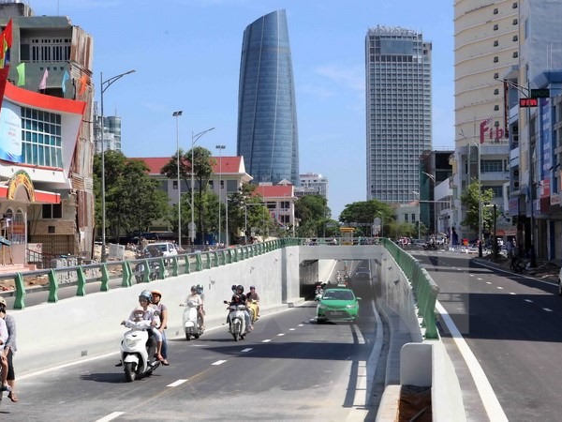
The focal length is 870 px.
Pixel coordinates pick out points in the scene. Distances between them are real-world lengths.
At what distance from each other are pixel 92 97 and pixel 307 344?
5298cm

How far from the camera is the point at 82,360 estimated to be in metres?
17.4

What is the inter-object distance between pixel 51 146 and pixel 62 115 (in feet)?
8.70

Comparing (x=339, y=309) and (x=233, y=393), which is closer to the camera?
(x=233, y=393)

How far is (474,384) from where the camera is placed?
12.9m

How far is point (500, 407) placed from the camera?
11174 millimetres

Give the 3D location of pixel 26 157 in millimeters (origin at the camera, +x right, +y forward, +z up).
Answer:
(-16121, 55048, 3414)

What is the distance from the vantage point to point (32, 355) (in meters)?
15.7

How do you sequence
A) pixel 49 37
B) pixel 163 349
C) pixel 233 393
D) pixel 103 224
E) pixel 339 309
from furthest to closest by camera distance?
pixel 49 37
pixel 103 224
pixel 339 309
pixel 163 349
pixel 233 393

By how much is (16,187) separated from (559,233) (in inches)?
1645

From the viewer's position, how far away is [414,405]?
1050cm

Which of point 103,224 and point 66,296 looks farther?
point 103,224

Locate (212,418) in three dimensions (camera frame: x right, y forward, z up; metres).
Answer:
(-0.86, 10.79, -2.58)

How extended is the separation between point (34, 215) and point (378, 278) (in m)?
28.6

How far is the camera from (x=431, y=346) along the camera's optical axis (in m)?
11.0

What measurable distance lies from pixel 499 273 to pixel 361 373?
41.0 metres

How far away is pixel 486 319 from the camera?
24363 mm

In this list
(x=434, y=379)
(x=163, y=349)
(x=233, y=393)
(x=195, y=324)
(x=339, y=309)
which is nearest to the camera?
(x=434, y=379)

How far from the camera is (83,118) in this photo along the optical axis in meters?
65.9

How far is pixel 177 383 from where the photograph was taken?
1398 cm

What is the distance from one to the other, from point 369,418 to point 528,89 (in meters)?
52.8

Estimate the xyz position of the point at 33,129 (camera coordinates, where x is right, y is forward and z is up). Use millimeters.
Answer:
(-15910, 55766, 5203)

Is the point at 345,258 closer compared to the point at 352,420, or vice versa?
the point at 352,420
